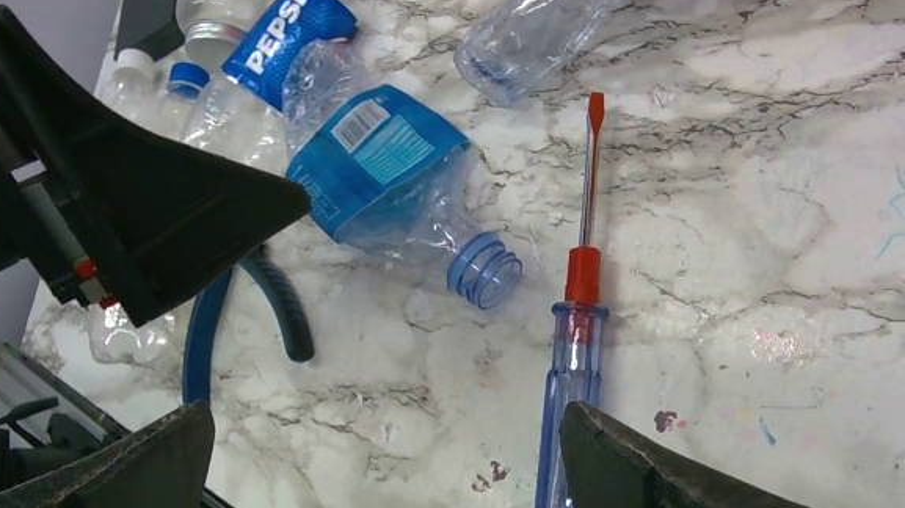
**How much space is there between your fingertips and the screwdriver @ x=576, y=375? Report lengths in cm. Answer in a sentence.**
Right now, the screwdriver is 12.8 centimetres from the gripper tips.

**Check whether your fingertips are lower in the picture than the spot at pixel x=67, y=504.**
No.

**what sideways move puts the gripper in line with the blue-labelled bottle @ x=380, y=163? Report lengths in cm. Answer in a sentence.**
The sideways correction needed to align the end effector with the blue-labelled bottle @ x=380, y=163 is 0.8 centimetres to the left.

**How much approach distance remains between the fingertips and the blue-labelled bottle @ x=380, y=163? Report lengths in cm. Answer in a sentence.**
Only counting the approach direction, the blue-labelled bottle @ x=380, y=163 is forward of the fingertip plane by 19.9 centimetres.

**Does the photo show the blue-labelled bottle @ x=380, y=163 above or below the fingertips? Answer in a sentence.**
In the photo, the blue-labelled bottle @ x=380, y=163 is above the fingertips.

